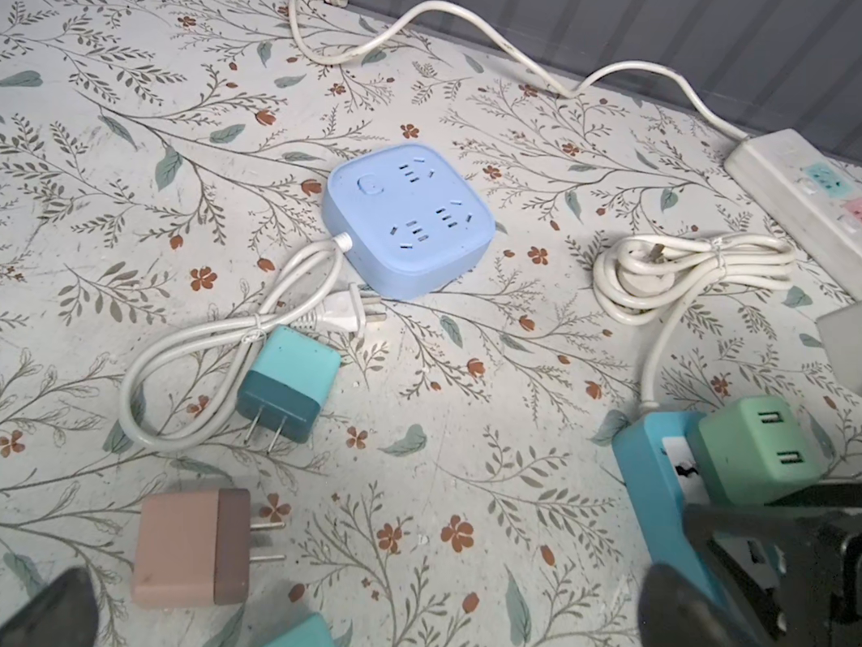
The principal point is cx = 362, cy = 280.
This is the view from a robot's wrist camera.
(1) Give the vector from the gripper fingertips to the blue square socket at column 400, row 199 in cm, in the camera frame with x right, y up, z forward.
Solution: [2.3, 10.4, 26.7]
